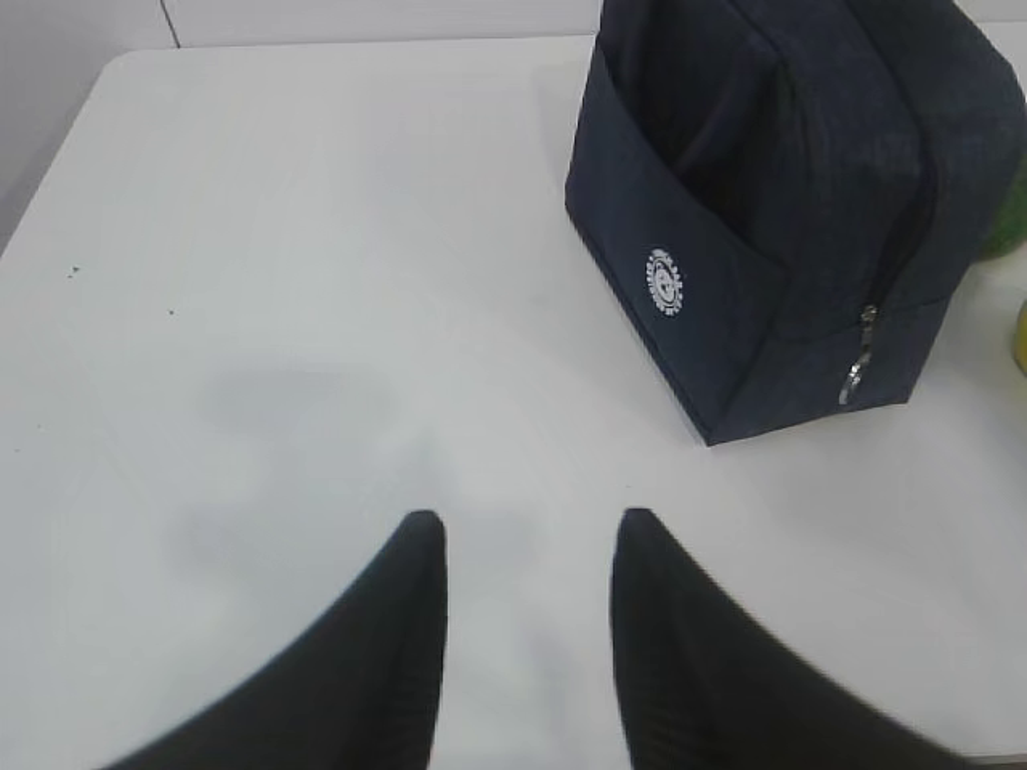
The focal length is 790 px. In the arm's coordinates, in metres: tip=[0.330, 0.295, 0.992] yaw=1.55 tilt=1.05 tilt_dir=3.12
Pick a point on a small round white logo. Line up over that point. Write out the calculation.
Small round white logo: pixel (661, 278)
Going straight down, the gripper lands: below the picture
Gap right in the picture ~ 0.072 m
Gap up in the picture ~ 0.234 m
Picture right, in the arm's axes = (cos(yaw), sin(yaw)) = (cos(1.55), sin(1.55)) = (0.021, 1.000)
Picture up, in the arm's axes = (-sin(yaw), cos(yaw)) = (-1.000, 0.021)
Move = gap right * picture right + gap up * picture up = 0.072 * (0.021, 1.000) + 0.234 * (-1.000, 0.021) = (-0.232, 0.077) m
New position = tip + move = (0.330, 0.295) + (-0.232, 0.077) = (0.098, 0.372) m
Length of the move = sqrt((-0.232)**2 + 0.077**2) = 0.244 m
Lined up already (within 0.02 m)? 0.244 >= 0.02, so no
